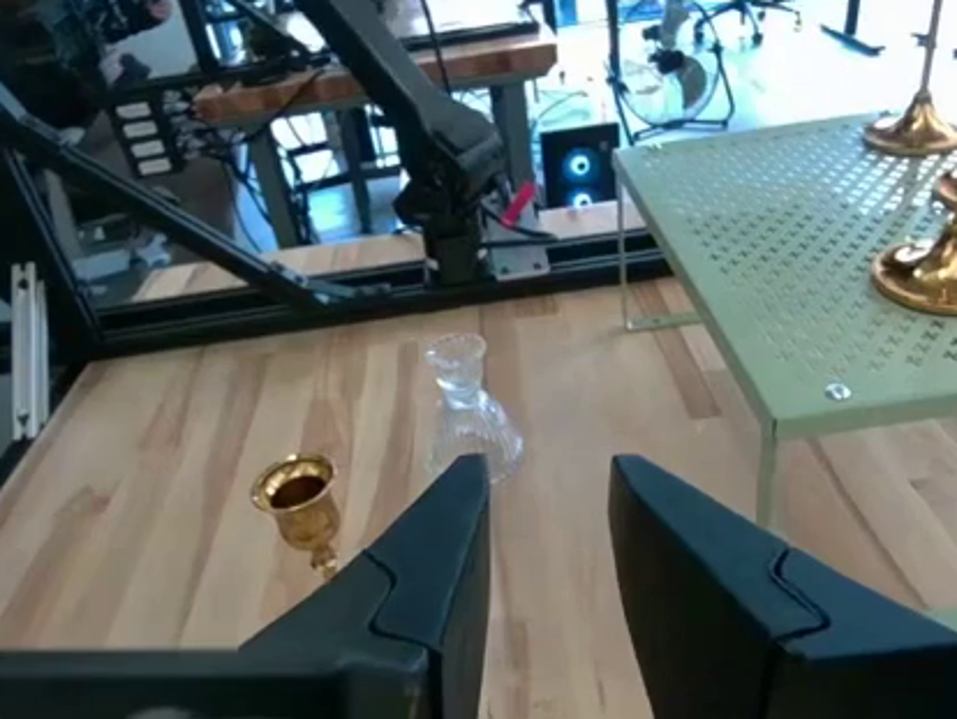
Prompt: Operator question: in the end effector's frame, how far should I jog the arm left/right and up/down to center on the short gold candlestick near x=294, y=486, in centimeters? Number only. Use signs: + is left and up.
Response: [8.9, -9.2]

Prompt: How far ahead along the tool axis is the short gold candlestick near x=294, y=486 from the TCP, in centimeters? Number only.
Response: 16.5

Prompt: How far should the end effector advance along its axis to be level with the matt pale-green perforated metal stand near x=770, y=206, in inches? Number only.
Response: 14.0

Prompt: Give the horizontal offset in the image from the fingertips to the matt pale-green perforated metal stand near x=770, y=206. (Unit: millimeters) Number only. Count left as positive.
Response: -154

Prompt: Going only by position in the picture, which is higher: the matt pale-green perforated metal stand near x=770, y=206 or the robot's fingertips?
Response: the matt pale-green perforated metal stand near x=770, y=206

